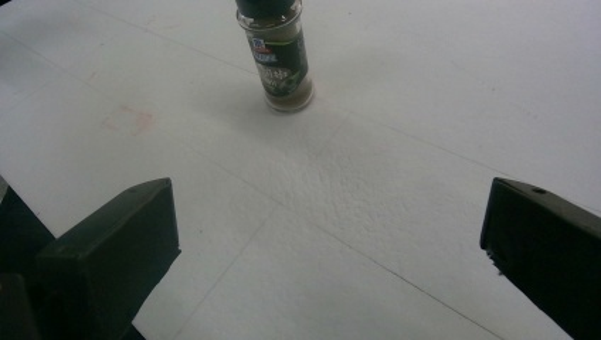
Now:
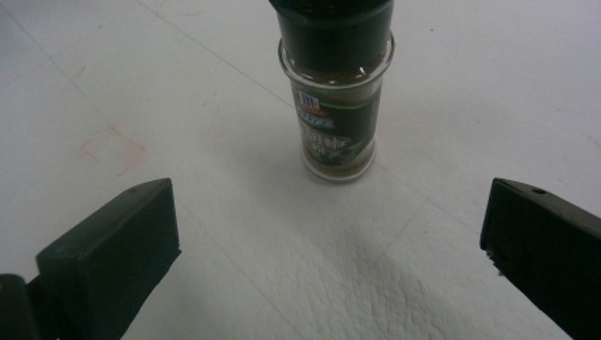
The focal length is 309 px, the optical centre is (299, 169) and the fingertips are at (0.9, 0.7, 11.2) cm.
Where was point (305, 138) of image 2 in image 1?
[263, 79]
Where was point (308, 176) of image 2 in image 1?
[270, 112]
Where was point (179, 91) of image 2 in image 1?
[171, 77]
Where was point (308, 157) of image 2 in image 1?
[268, 96]
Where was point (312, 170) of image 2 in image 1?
[272, 106]
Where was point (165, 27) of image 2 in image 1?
[154, 38]
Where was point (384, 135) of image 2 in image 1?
[320, 80]
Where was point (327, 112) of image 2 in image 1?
[270, 49]
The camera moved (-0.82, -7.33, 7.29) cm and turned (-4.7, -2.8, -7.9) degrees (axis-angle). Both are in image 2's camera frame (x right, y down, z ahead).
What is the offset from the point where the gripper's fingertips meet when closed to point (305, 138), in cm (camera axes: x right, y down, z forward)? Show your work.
Match in image 1: (263, 79)
Lens distortion: small
With the camera's turn undone = (263, 79) rotated by (4.7, 2.8, 7.9) degrees = (292, 48)
Shift in y = 48 - 138 = -90 px
Pixels from centre = 48 - 169 = -121 px
Depth = (focal length * move down - pixels from centre * move ahead) / shift = (309 * (-7.33) - (-121) * 7.29) / (-90) = (-2264.97 - (-882.09)) / (-90) = -1382.88 / (-90) = 15.4 cm
Right of the camera = (x - centre x) * depth / focal length = (305 - 299) * 15.4 / 309 = 0.3 cm
Down from the camera = (y - centre y) * depth / focal length = (138 - 169) * 15.4 / 309 = -1.5 cm
Offset = (right, down, depth) - fingertips = (0.3, -1.5, 15.4) - (0.9, 0.7, 11.2) = (-0.6, -2.2, 4.2) cm
Is that point where the fingertips would close? no
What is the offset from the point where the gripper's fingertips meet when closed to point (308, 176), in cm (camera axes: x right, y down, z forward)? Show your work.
Match in image 1: (270, 112)
Lens distortion: small
With the camera's turn undone = (270, 112) rotated by (4.7, 2.8, 7.9) degrees = (295, 83)
Shift in y = 83 - 176 = -93 px
Pixels from centre = 83 - 169 = -86 px
Depth = (focal length * move down - pixels from centre * move ahead) / shift = (309 * (-7.33) - (-86) * 7.29) / (-93) = (-2264.97 - (-626.94)) / (-93) = -1638.03 / (-93) = 17.6 cm
Right of the camera = (x - centre x) * depth / focal length = (308 - 299) * 17.6 / 309 = 0.5 cm
Down from the camera = (y - centre y) * depth / focal length = (176 - 169) * 17.6 / 309 = 0.4 cm
Offset = (right, down, depth) - fingertips = (0.5, 0.4, 17.6) - (0.9, 0.7, 11.2) = (-0.4, -0.3, 6.4) cm
Is that point where the fingertips would close? no
